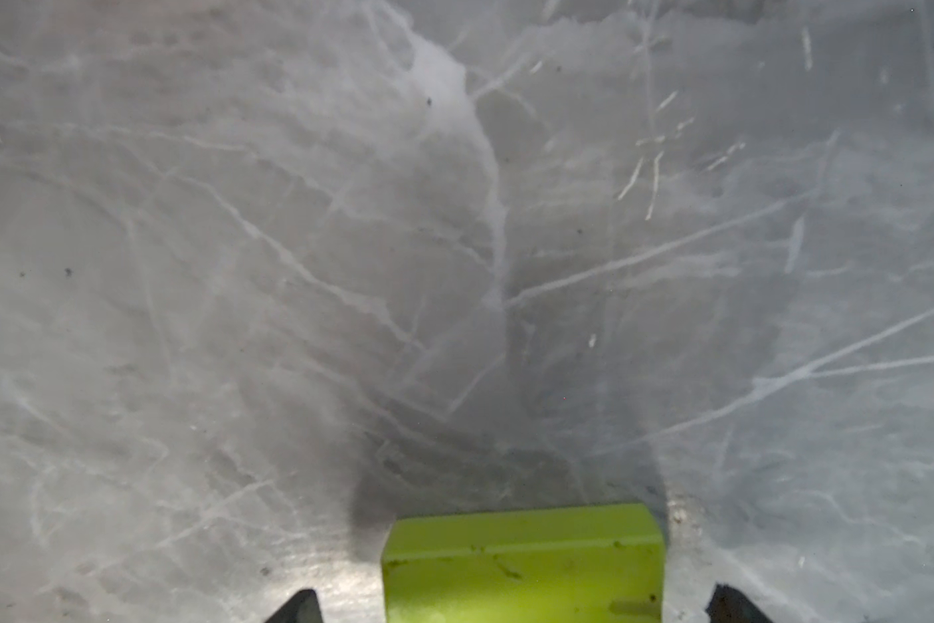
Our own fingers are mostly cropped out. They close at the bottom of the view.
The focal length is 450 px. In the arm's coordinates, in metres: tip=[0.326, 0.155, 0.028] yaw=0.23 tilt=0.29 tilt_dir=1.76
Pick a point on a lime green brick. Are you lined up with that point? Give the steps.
Lime green brick: at (533, 592)
Going straight down, the gripper lands at: (512, 606)
Offset right in the image: about 0.004 m
Offset up in the image: about 0.003 m
Image right, in the arm's axes = (cos(yaw), sin(yaw)) = (cos(0.23), sin(0.23)) = (0.974, 0.228)
Image up, in the arm's axes = (-sin(yaw), cos(yaw)) = (-0.228, 0.974)
Move = offset right * image right + offset up * image up = 0.004 * (0.974, 0.228) + 0.003 * (-0.228, 0.974) = (0.003, 0.004) m
New position = tip + move = (0.326, 0.155) + (0.003, 0.004) = (0.329, 0.159) m
Distance to move = sqrt(0.003^2 + 0.004^2) = 0.005 m
Lined up (within 0.02 m)? 0.005 < 0.02, so yes
